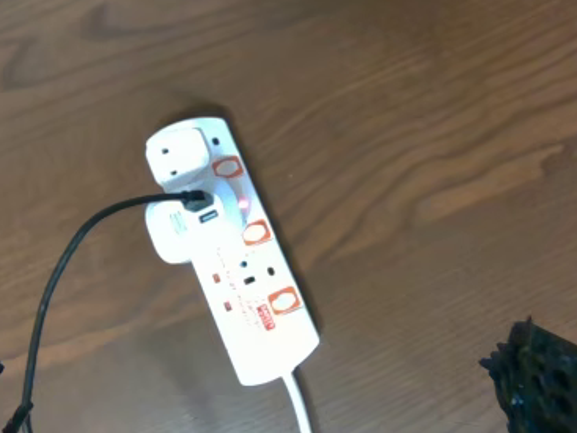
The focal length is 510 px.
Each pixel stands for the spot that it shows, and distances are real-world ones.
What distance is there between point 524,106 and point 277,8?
213mm

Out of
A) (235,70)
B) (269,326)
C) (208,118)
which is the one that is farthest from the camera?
(235,70)

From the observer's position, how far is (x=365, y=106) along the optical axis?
0.423 meters

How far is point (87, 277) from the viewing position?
41.2 centimetres

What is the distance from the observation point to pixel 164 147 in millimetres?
392

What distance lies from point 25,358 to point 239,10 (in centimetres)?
34.7

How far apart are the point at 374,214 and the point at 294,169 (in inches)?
2.86

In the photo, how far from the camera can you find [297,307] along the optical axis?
0.382m

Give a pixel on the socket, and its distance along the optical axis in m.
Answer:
[230,257], 0.382 m

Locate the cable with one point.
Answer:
(58, 271)

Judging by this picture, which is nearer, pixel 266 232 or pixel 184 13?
pixel 266 232

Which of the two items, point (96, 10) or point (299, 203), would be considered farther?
point (96, 10)

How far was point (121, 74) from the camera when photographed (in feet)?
1.420

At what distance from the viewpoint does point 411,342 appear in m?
0.396

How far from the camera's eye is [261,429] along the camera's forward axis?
1.285ft

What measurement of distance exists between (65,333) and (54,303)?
27 mm

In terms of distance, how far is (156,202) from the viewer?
0.360 metres

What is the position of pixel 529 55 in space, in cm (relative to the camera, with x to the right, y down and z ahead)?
(18.7, -12.6, 42.0)

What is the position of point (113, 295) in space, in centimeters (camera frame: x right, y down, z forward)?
(-14.4, 6.5, 40.9)
